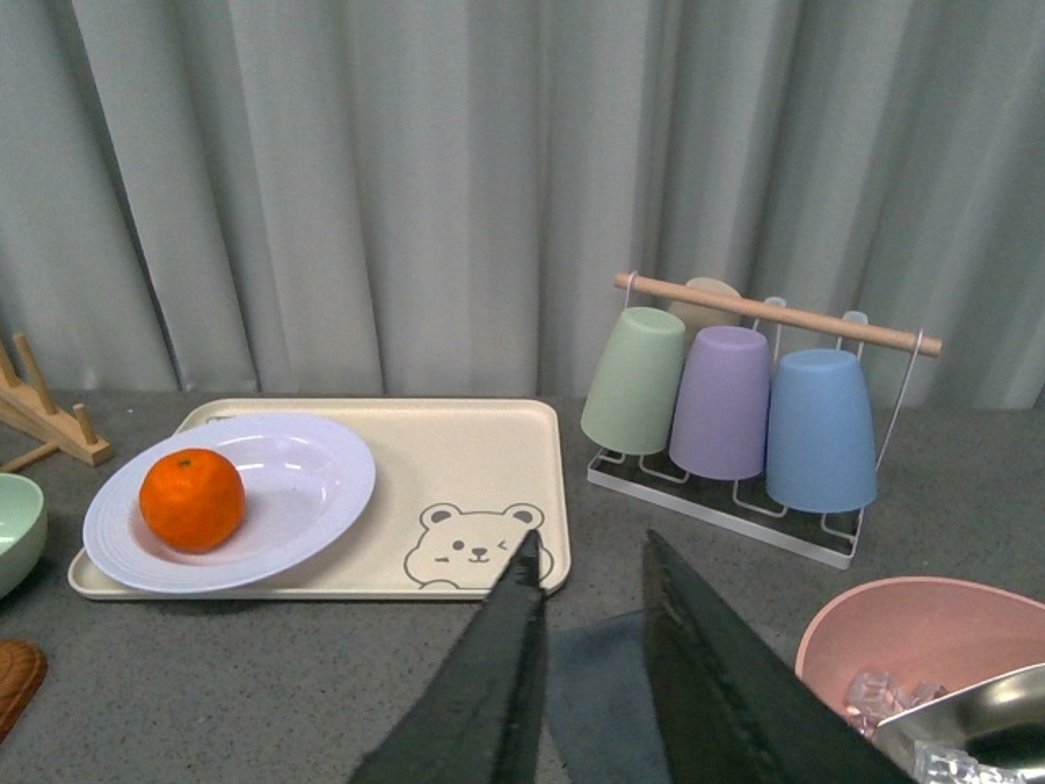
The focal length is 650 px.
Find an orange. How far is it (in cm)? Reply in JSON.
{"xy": [190, 497], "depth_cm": 49.2}
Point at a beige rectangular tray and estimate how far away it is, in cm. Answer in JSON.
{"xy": [474, 466], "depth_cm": 63.8}
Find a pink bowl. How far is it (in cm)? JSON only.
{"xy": [952, 632], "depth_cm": 38.1}
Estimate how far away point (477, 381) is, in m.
0.74
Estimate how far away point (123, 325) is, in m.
0.71
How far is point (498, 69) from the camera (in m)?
0.58
